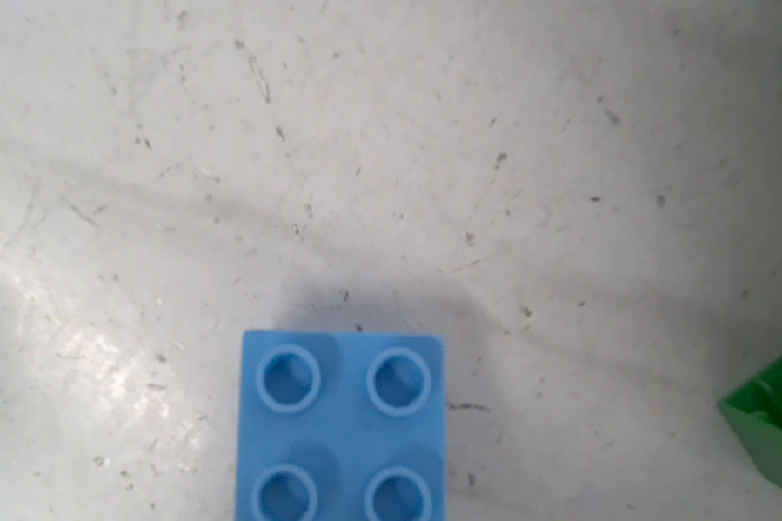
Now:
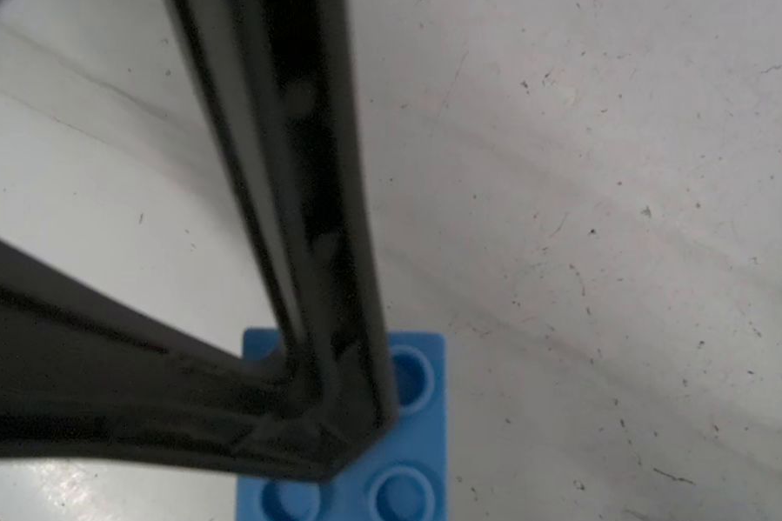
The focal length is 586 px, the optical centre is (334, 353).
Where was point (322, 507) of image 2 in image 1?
moved
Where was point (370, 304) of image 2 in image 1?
moved
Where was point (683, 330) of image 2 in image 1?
[466, 138]
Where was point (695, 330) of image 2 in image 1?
[490, 133]
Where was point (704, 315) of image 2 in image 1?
[507, 100]
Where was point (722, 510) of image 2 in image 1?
[534, 443]
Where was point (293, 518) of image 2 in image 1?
moved
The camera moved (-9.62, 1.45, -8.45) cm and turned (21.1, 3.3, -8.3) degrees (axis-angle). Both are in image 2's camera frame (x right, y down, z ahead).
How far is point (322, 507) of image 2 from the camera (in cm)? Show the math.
Same point in image 1: it moved, so can't triangulate
Depth: about 8.7 cm
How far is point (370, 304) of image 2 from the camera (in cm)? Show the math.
Same point in image 1: it moved, so can't triangulate
Depth: about 6.6 cm
